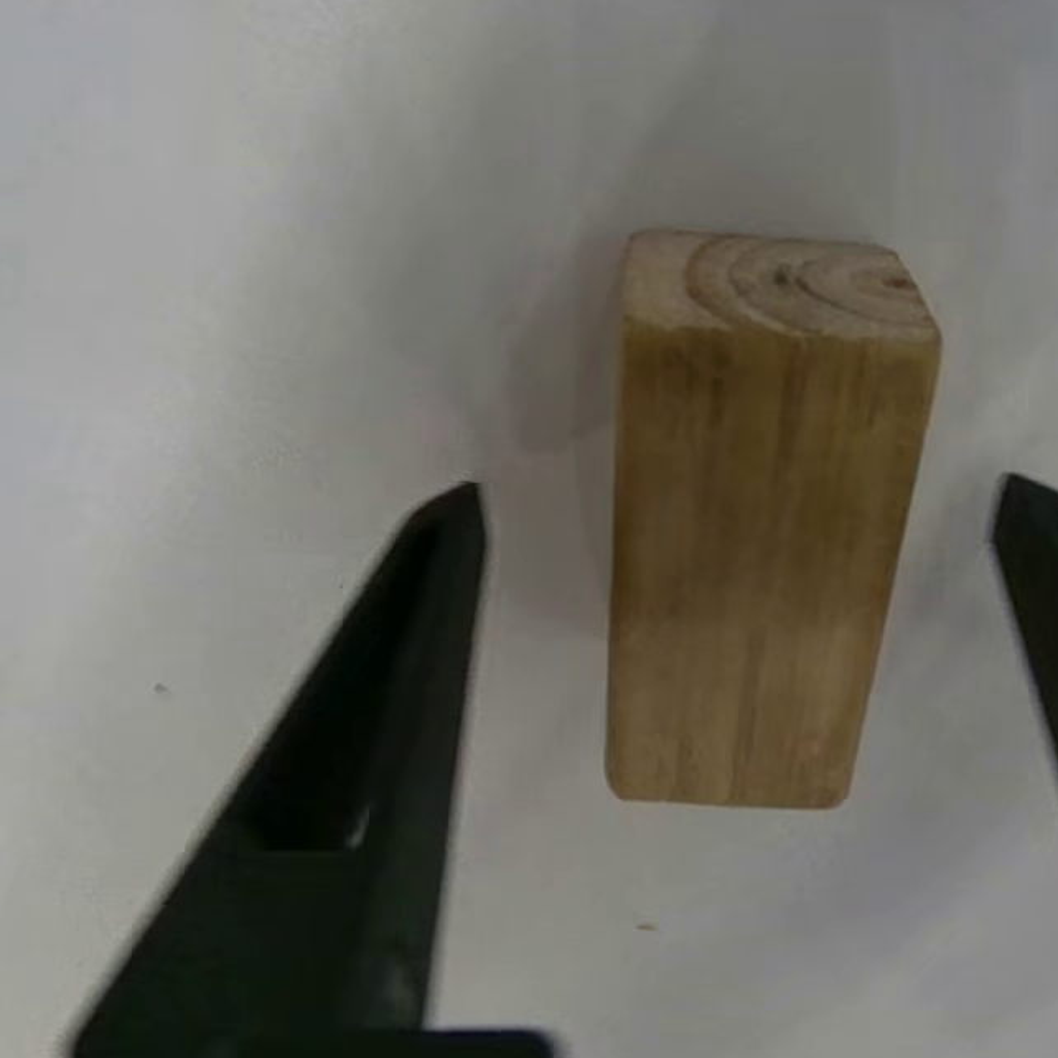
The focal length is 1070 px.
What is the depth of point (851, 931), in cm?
18.7
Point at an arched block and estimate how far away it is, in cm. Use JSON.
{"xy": [767, 516], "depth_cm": 10.4}
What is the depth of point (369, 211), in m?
0.118
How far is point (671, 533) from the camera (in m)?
0.105
